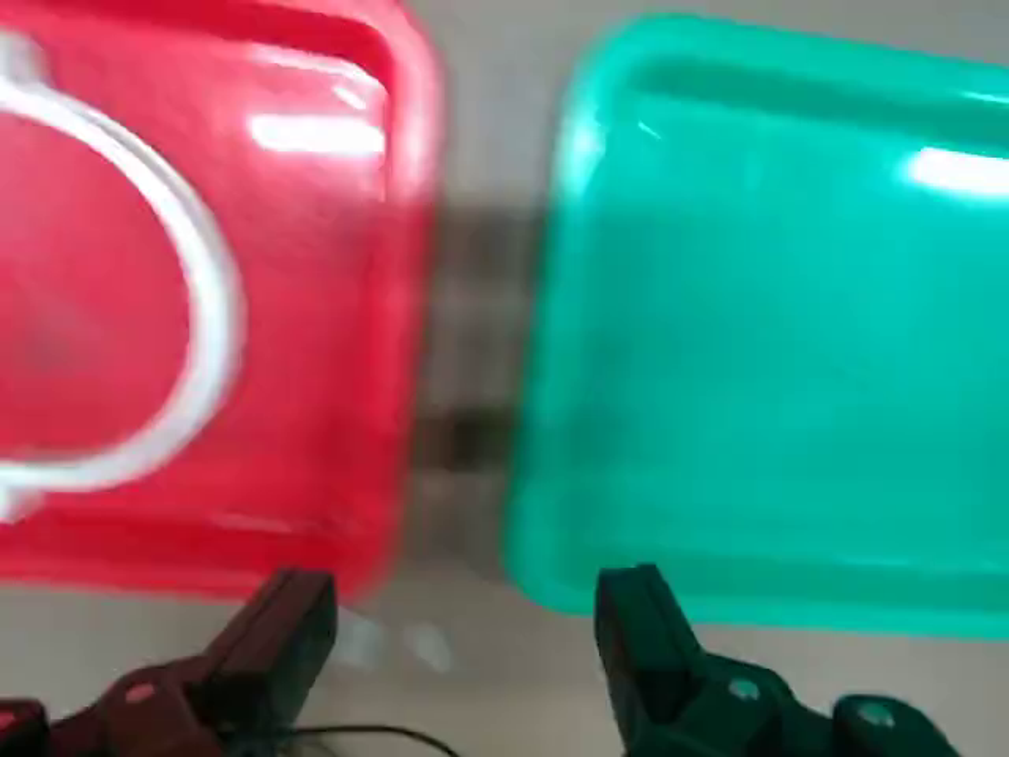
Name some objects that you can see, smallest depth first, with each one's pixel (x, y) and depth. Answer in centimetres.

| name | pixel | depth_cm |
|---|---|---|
| red plastic tray | [309, 130] | 24.7 |
| white plastic ring | [210, 275] | 25.5 |
| green plastic tray | [768, 371] | 29.3 |

